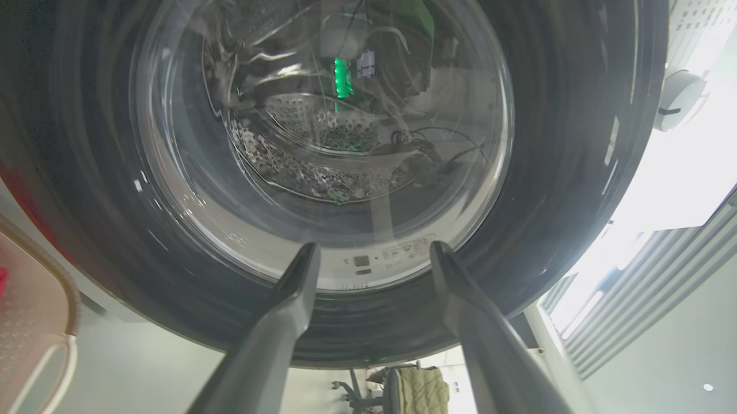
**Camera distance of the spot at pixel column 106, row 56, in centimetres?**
Approximately 16.3 centimetres.

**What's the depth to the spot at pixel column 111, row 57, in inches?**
Approximately 6.5 inches.

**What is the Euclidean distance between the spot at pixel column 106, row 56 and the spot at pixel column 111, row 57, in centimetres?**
Approximately 0.3 centimetres.

